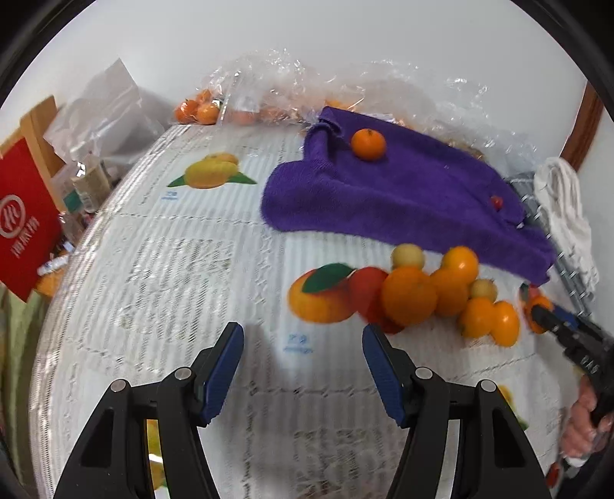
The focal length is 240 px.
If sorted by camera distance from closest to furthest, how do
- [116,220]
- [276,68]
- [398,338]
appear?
[398,338] → [116,220] → [276,68]

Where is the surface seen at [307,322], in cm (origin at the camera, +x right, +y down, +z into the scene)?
(0.3, 3.3, 13.8)

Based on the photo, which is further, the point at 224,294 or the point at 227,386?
the point at 224,294

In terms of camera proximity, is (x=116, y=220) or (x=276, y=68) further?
(x=276, y=68)

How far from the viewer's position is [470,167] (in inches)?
11.44

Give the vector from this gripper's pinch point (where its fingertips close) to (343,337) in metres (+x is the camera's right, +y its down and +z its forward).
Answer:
(0.024, 0.008, 0.005)

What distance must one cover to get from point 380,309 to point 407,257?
0.042m

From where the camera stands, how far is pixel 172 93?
0.333 meters

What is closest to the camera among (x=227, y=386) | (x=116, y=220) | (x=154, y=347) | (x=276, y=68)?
(x=227, y=386)

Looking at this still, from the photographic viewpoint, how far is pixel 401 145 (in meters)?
0.292

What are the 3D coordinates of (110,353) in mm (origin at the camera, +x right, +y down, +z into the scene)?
(-120, 54, 102)

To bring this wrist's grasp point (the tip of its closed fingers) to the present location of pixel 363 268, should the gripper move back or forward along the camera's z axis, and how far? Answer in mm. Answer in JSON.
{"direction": "forward", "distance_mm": 37}

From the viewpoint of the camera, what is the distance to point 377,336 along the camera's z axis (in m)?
0.096

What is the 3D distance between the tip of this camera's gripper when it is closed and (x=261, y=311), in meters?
0.027

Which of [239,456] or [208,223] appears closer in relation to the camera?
[239,456]

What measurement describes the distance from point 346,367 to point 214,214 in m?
0.149

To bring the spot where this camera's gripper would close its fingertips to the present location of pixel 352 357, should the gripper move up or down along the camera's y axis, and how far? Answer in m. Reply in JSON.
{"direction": "down", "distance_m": 0.018}

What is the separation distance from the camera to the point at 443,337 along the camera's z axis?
143mm

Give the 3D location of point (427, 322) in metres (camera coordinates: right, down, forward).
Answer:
(0.088, 0.040, 0.149)

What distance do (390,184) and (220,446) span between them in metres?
0.266

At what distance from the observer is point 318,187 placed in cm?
15.8

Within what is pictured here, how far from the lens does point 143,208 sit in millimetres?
173

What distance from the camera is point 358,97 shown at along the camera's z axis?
28.2cm

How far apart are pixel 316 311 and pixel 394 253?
0.241 feet

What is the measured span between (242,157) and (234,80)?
13.9 cm

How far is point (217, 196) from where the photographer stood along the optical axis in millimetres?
191

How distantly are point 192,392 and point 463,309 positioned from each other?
0.171m
